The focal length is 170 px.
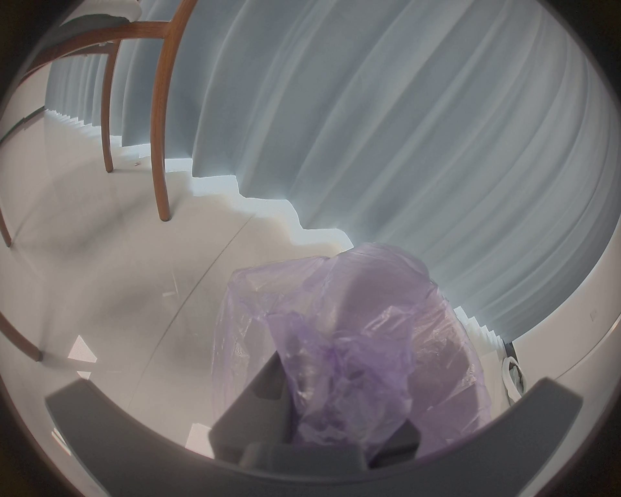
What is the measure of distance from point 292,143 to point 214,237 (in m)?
0.30

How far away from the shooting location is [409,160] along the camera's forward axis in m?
0.37

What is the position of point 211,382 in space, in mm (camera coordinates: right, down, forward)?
(-150, 201, 187)

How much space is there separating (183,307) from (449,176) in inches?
26.72

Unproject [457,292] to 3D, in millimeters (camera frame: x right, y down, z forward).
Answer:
(637, 189, 572)

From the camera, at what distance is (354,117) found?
30.0cm

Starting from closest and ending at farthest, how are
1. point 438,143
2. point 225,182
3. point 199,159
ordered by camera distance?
point 438,143
point 199,159
point 225,182

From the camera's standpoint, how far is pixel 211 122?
325 mm

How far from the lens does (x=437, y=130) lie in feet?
0.97

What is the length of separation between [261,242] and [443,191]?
0.55 metres

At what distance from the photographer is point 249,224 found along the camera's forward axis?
0.44m

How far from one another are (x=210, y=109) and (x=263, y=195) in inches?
11.03

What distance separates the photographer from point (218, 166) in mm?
433

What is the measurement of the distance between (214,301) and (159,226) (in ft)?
0.72

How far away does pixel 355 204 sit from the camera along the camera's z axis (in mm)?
499

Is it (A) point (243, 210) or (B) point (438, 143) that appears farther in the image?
(A) point (243, 210)

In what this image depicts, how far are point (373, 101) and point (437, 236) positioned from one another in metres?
0.43

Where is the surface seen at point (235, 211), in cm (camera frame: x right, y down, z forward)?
(-21.2, -10.7, 44.5)

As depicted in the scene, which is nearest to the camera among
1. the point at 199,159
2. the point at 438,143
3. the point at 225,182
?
the point at 438,143

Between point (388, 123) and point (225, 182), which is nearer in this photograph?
point (388, 123)

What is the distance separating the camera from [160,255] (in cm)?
26.4

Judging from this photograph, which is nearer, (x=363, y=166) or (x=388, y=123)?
(x=388, y=123)

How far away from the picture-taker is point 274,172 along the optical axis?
0.43 metres
